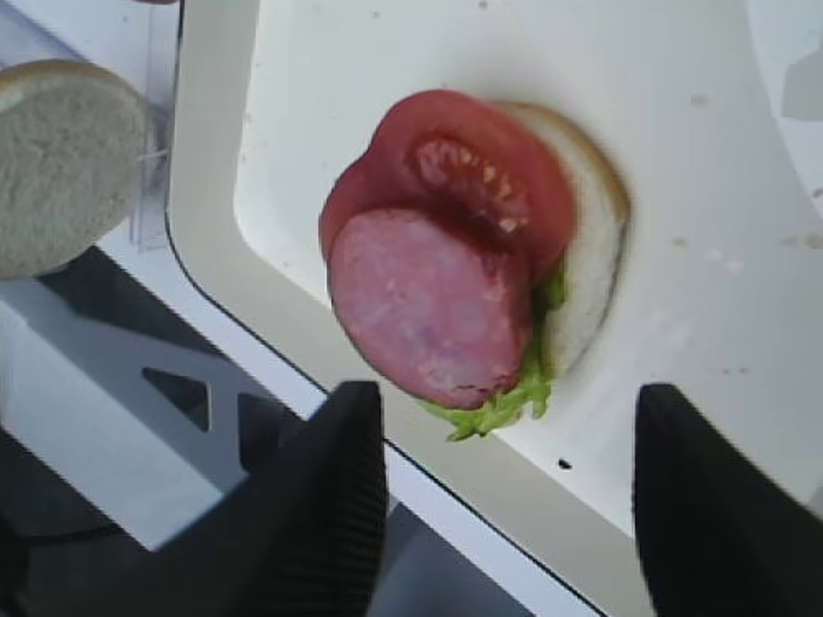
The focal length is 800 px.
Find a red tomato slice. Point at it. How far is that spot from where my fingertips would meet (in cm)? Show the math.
Where the fingertips would meet: at (509, 446), depth ~ 11.9 cm
Red tomato slice: at (446, 154), depth ~ 21.5 cm
Ahead = object depth - fingertip depth = 21.5 - 11.9 = 9.6 cm
Right of the fingertips ~ -1.7 cm
Down from the fingertips ~ -5.2 cm
Total distance = sqrt(ahead**2 + right**2 + down**2) = sqrt(9.6**2 + (-1.7)**2 + (-5.2)**2) = 11.0 cm
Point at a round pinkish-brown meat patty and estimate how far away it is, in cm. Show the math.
Location: (431, 302)
Edge pixels: (330, 262), (523, 352)
Size in pixels = sqrt((523 - 330)**2 + (352 - 262)**2) = 213 px
True size ~ 6.2 cm
Depth = focal length * true size / size in pixels = 800 * 6.2 / 213 = 23.3 cm
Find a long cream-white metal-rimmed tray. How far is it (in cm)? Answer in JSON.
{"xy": [790, 66], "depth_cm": 19.0}
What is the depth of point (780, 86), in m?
0.193
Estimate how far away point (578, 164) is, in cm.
21.5
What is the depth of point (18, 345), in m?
0.426
